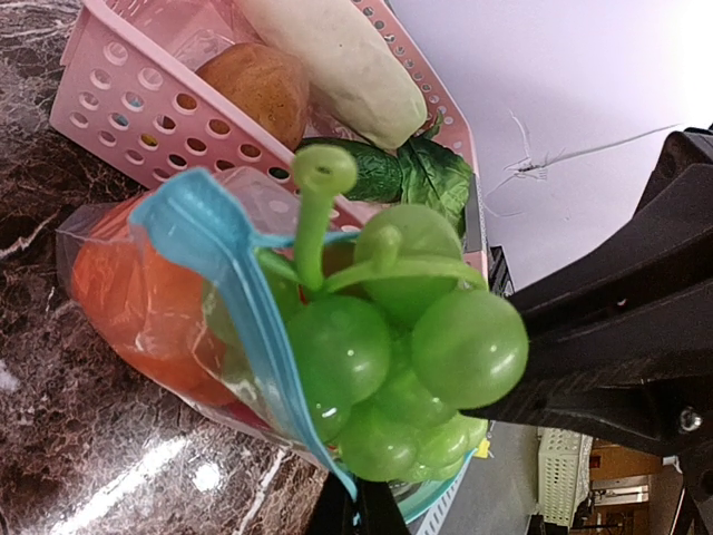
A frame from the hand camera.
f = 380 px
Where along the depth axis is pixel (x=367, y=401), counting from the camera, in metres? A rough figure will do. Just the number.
0.07
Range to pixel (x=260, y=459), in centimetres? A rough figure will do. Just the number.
18
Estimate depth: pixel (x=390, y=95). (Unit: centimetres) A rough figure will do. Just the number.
23
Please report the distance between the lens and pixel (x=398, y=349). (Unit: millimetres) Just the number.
66
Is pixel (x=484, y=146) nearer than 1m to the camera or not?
yes
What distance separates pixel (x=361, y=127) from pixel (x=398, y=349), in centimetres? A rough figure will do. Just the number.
22
